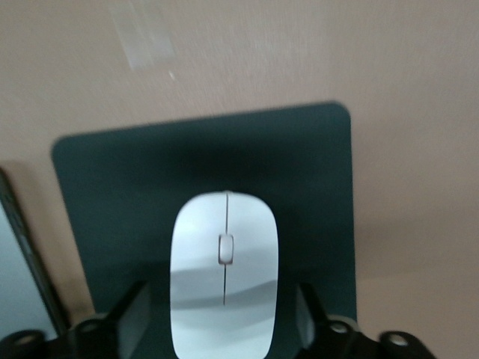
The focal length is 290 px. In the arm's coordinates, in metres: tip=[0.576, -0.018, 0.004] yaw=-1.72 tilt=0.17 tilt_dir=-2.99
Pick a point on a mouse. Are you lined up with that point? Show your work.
Mouse: at (223, 259)
Spot straight below the gripper: (223, 292)
Gap right in the picture: about 0.001 m
Gap up in the picture: about 0.022 m
Picture right, in the arm's axes = (cos(yaw), sin(yaw)) = (cos(-1.72), sin(-1.72)) = (-0.149, -0.989)
Picture up, in the arm's axes = (-sin(yaw), cos(yaw)) = (0.989, -0.149)
Move = gap right * picture right + gap up * picture up = 0.001 * (-0.149, -0.989) + 0.022 * (0.989, -0.149) = (0.022, -0.004) m
Goal = tip + move = (0.576, -0.018) + (0.022, -0.004) = (0.598, -0.022) m
Length of the move = sqrt(0.022^2 + (-0.004)^2) = 0.022 m
Lined up (within 0.02 m)? 0.022 >= 0.02, so no
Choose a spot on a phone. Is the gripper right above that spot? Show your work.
Phone: at (31, 304)
Spot straight below the gripper: (223, 292)
Gap right in the picture: about -0.108 m
Gap up in the picture: about -0.004 m
Picture right, in the arm's axes = (cos(yaw), sin(yaw)) = (cos(-1.72), sin(-1.72)) = (-0.149, -0.989)
Picture up, in the arm's axes = (-sin(yaw), cos(yaw)) = (0.989, -0.149)
Move = gap right * picture right + gap up * picture up = -0.108 * (-0.149, -0.989) + (-0.004) * (0.989, -0.149) = (0.012, 0.107) m
Goal = tip + move = (0.576, -0.018) + (0.012, 0.107) = (0.588, 0.089) m
Length of the move = sqrt(0.012^2 + 0.107^2) = 0.108 m
Lined up (within 0.02 m)? 0.108 >= 0.02, so no
